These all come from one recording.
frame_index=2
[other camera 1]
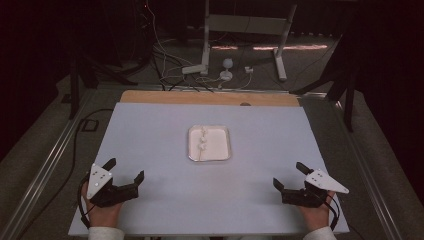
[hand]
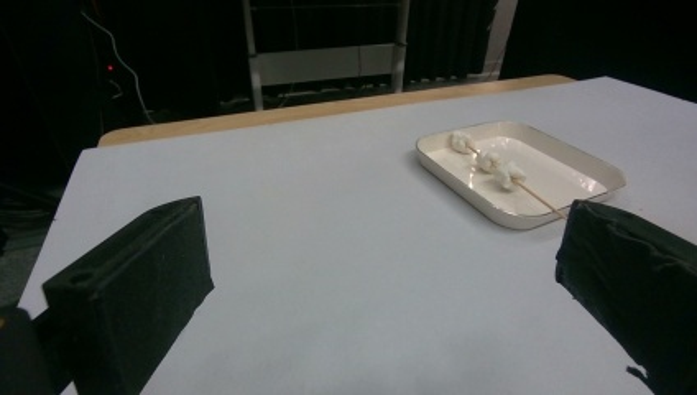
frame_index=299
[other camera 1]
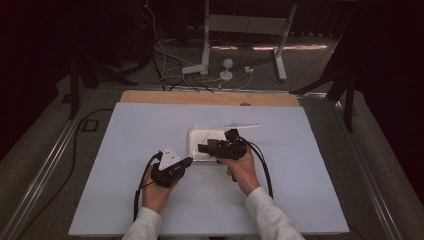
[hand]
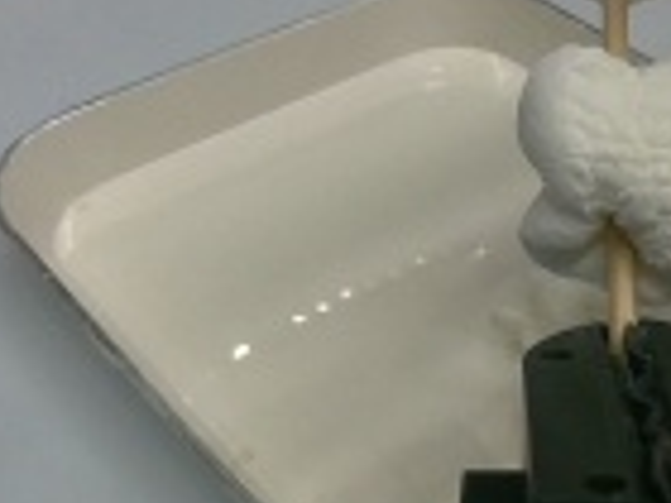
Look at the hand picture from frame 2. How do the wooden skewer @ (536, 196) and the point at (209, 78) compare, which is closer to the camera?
The wooden skewer @ (536, 196)
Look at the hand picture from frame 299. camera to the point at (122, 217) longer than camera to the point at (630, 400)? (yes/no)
Yes
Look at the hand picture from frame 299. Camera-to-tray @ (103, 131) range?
265 mm
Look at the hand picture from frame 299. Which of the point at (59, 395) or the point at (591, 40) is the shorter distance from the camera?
The point at (59, 395)
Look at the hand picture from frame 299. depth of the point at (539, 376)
97 mm
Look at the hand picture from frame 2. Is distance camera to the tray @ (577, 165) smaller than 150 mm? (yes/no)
No
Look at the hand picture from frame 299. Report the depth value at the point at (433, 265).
238 mm
